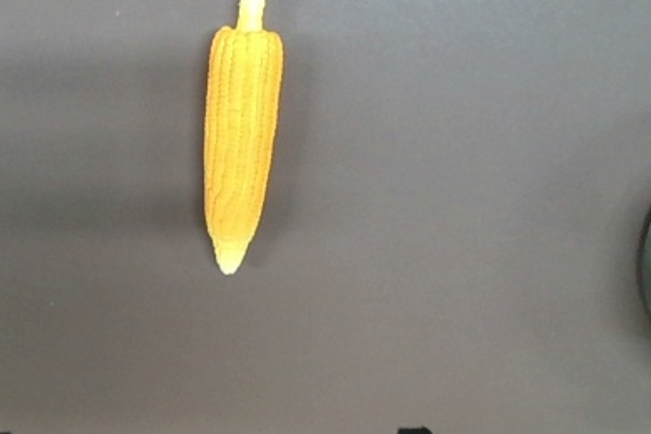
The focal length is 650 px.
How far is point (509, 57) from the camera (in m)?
0.45
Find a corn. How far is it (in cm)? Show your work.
Location: (243, 133)
Edges: (205, 125), (276, 132)
Size in pixels = √((276 − 205)² + (132 − 125)²) = 71 px
True size ≈ 5.0 cm
Depth = focal length × true size / size in pixels = 650 × 5.0 / 71 = 45.8 cm
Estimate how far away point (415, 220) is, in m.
0.49
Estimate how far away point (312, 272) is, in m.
0.51
